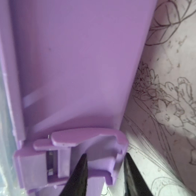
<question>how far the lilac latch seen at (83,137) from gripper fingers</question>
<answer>1.3 in</answer>
